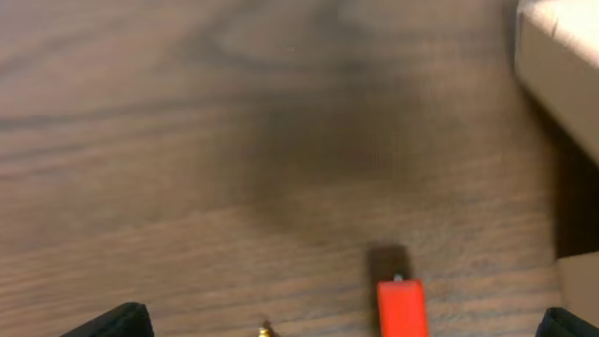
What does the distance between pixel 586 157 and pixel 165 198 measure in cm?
24.4

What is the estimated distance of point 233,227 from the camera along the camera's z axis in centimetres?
24.4

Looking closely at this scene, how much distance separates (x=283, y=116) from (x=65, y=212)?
0.482 feet

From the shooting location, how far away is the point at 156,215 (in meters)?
0.256

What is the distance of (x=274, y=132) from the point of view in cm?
25.4

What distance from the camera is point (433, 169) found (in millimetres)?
229

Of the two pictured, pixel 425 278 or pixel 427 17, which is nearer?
pixel 425 278

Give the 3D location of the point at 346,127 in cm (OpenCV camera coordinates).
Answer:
(2.8, -2.5, 24.6)

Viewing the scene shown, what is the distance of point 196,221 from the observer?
0.250 meters

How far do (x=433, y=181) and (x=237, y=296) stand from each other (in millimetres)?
128

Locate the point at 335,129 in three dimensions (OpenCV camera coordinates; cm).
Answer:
(2.2, -2.3, 24.7)

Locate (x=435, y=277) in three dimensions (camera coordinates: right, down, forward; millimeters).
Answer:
(73, 59, 214)

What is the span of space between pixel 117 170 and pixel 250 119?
0.291 feet

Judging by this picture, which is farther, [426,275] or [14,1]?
[14,1]

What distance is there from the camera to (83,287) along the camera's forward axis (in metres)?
0.253

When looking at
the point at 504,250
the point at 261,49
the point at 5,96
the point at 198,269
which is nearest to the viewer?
the point at 504,250

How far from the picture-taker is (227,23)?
28.0cm

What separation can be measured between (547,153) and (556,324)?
166 millimetres

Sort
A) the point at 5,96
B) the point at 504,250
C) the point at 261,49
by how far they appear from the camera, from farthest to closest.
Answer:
the point at 5,96
the point at 261,49
the point at 504,250

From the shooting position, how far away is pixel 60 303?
0.254m

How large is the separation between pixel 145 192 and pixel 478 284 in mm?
200

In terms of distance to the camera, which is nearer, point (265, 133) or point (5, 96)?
point (265, 133)

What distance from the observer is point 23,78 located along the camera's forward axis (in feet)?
0.986
